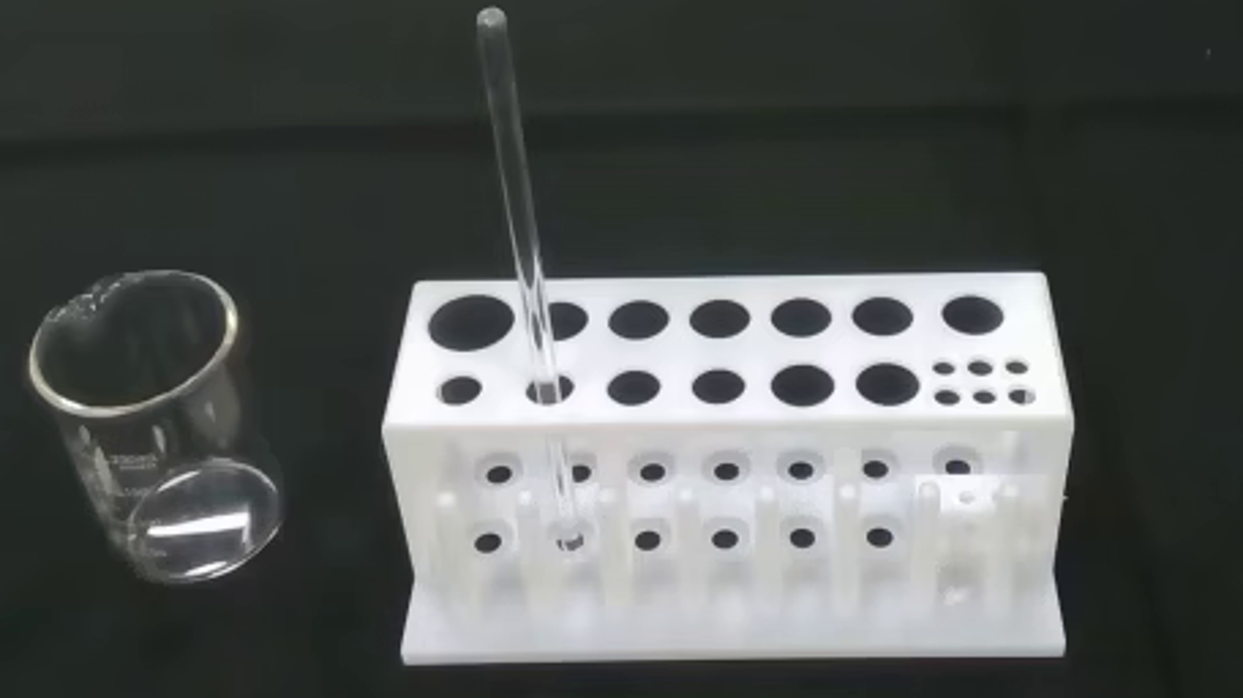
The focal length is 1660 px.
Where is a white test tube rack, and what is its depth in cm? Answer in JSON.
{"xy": [824, 459], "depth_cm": 55.9}
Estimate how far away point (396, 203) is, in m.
0.764
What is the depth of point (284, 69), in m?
0.842
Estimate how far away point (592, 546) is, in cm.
60.1
